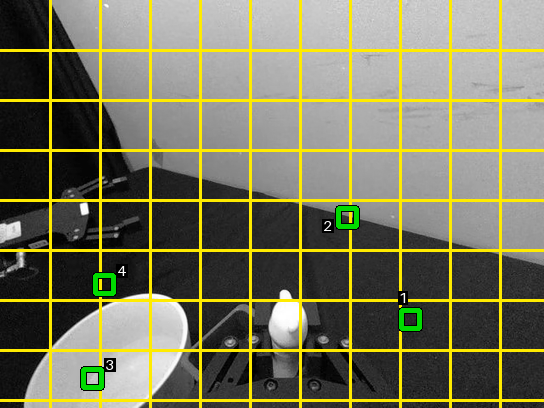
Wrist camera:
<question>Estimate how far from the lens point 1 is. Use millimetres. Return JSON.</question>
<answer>{"answer_mm": 321}</answer>
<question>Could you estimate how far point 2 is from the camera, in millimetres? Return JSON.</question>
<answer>{"answer_mm": 487}</answer>
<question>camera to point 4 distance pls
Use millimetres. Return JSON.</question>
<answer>{"answer_mm": 481}</answer>
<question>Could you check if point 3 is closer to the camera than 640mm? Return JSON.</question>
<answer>{"answer": true}</answer>
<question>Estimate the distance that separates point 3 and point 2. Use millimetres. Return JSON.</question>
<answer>{"answer_mm": 360}</answer>
